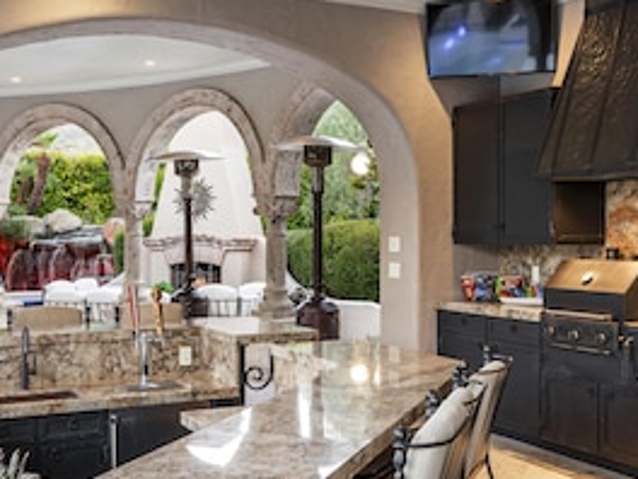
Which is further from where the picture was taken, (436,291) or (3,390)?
(436,291)

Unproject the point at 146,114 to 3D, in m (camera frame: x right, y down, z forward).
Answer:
(-2.13, -1.55, 11.61)

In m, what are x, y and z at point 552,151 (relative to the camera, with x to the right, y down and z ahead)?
(1.58, -0.60, 6.04)

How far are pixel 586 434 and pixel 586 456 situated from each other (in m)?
0.16

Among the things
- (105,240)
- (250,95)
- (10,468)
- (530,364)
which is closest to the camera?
(10,468)

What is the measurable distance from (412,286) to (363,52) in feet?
5.98

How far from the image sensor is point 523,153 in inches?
255

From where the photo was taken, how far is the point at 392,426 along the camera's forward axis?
9.60 ft

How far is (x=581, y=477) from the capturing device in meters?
5.54

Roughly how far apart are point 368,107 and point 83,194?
40.6 ft

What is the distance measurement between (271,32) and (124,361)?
2.66m

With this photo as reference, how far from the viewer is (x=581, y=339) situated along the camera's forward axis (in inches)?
219

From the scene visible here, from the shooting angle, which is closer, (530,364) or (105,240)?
(530,364)

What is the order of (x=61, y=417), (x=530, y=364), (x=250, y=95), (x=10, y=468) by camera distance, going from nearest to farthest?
1. (x=10, y=468)
2. (x=61, y=417)
3. (x=530, y=364)
4. (x=250, y=95)

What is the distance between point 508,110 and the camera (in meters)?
6.64

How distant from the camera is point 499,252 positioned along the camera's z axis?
730cm

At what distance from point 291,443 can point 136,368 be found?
98.4 inches

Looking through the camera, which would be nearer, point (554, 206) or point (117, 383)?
point (117, 383)

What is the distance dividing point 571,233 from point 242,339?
8.72 ft

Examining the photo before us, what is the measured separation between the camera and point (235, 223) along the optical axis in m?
16.3

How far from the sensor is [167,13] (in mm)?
6215

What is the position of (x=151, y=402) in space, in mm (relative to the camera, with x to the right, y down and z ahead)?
(-831, 817, 4664)

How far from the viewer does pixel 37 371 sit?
486 centimetres
